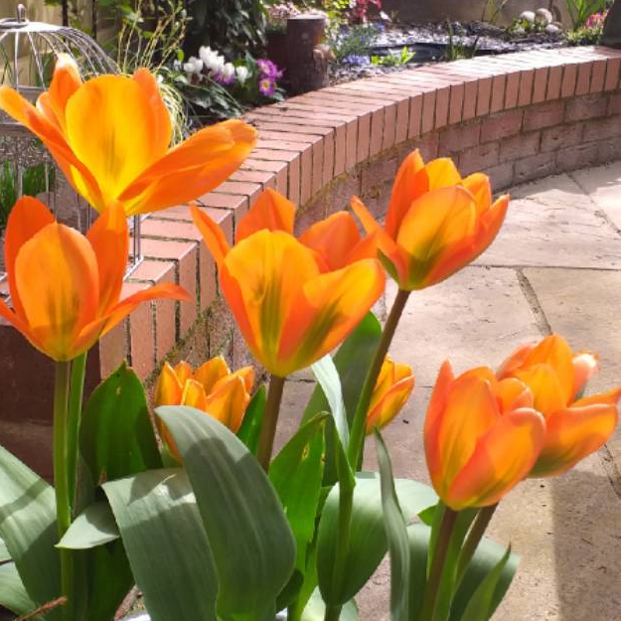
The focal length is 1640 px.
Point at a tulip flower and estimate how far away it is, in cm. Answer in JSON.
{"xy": [126, 139], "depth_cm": 86.0}
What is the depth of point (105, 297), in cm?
85.0
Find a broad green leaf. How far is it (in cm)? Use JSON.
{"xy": [396, 565], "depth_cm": 87.0}
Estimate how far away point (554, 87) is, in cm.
383.7
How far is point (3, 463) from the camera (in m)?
1.047
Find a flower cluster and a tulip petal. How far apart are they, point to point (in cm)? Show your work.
Flower cluster: pixel (215, 68), depth ≈ 298.3 cm
Tulip petal: pixel (58, 288), depth ≈ 82.6 cm
Difference across the image ≈ 47.7 cm
Depth difference = 298.3 - 82.6 = 215.7 cm
Straight-line distance = √(difference across the image² + depth difference²) = √(47.7² + 215.7²) = 220.9 cm
